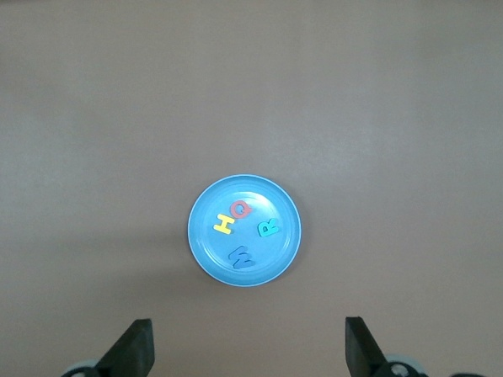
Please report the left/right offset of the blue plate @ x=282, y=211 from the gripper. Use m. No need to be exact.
I'd say 0.03 metres to the right.
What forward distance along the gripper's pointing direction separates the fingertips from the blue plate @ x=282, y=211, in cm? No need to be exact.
Roughly 42 centimetres ahead of the tips.
